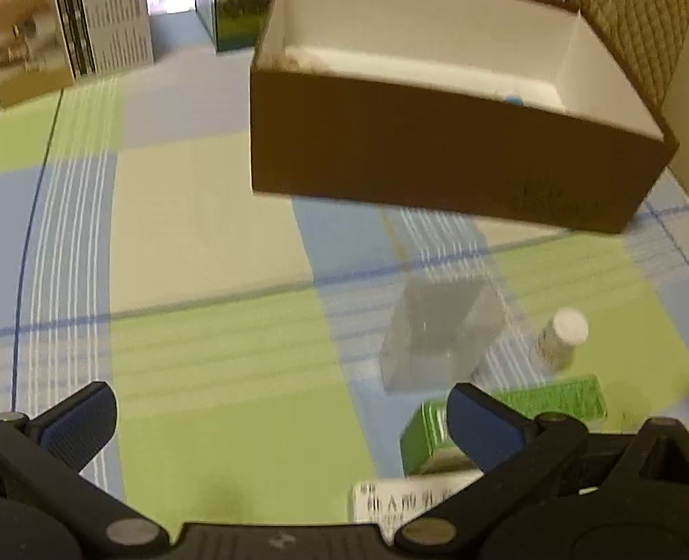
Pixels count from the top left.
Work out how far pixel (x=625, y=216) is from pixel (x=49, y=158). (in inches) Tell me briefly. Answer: The estimated distance from pixel (x=49, y=158) to pixel (x=625, y=216) is 21.1 inches.
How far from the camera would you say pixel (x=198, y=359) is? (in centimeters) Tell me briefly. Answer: In this image, the depth of pixel (x=198, y=359) is roughly 32.1 centimeters.
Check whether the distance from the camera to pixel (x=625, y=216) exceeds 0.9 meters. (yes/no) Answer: no
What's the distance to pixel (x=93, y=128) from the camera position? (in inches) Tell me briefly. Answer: The camera sees pixel (x=93, y=128) at a depth of 17.1 inches.
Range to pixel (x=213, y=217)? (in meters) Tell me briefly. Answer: The range from the camera to pixel (x=213, y=217) is 0.392 meters.
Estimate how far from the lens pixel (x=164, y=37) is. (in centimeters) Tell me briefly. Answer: Looking through the camera, pixel (x=164, y=37) is about 54.4 centimeters away.
